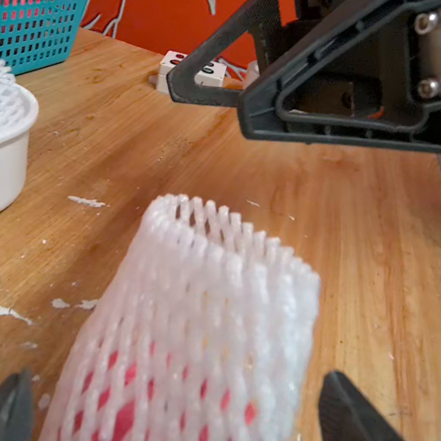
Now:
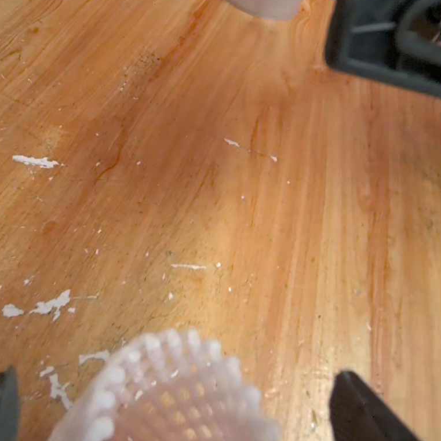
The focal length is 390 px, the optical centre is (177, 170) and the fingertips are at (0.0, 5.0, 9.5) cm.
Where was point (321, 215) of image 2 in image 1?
[337, 263]
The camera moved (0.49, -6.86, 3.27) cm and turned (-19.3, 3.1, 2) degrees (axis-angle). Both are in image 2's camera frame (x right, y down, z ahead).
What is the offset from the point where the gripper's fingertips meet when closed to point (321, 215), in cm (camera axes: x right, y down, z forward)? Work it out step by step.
Same point in image 1: (337, 263)
Lens distortion: small
Corrected for the turn = (337, 263) rotated by (19.3, -3.1, -2) degrees = (311, 124)
Shift in y = 124 - 215 = -91 px
Pixels from centre = 124 - 170 = -46 px
Depth = (focal length * move down - pixels from centre * move ahead) / shift = (390 * (-6.86) - (-46) * 3.27) / (-91) = (-2675.4 - (-150.42)) / (-91) = -2524.98 / (-91) = 27.7 cm
Right of the camera ≈ 10.2 cm
Down from the camera ≈ 3.0 cm
From the fingertips = (right, down, depth) - fingertips = (10.2, 3.0, 27.7) - (0.0, 5.0, 9.5) = (10.2, -2.0, 18.2) cm
Is that point where the fingertips would close? no
